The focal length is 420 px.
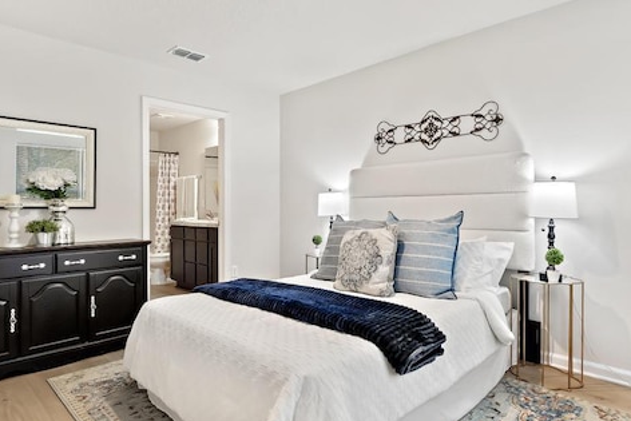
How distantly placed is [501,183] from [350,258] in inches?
49.8

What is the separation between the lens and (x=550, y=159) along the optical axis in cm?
293

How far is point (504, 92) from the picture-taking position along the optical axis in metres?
3.16

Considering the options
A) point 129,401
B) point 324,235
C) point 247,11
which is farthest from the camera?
point 324,235

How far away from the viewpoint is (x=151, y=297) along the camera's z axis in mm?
5320

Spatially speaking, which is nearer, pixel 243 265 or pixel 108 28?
pixel 108 28

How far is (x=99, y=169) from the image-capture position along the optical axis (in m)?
3.75

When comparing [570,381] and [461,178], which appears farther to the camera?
[461,178]

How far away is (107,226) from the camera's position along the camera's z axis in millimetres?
3789

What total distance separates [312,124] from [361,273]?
2.47m

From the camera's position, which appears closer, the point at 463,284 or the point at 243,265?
the point at 463,284

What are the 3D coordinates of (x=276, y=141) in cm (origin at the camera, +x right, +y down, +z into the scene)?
(-46, -83, 509)

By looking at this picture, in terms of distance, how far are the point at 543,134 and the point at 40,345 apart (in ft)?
12.6

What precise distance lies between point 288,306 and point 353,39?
230 centimetres

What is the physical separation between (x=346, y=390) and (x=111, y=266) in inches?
99.3

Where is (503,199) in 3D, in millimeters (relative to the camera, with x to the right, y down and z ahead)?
(1368, -78, 3033)

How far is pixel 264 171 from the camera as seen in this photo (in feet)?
16.3

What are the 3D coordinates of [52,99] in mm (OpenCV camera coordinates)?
(-2093, -887, 3486)

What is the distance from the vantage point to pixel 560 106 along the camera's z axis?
9.44 ft

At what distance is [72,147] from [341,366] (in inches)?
121

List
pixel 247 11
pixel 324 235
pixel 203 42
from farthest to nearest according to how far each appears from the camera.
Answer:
pixel 324 235, pixel 203 42, pixel 247 11

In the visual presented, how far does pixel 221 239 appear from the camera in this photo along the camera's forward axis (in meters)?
4.62

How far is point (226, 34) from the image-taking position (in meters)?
3.39
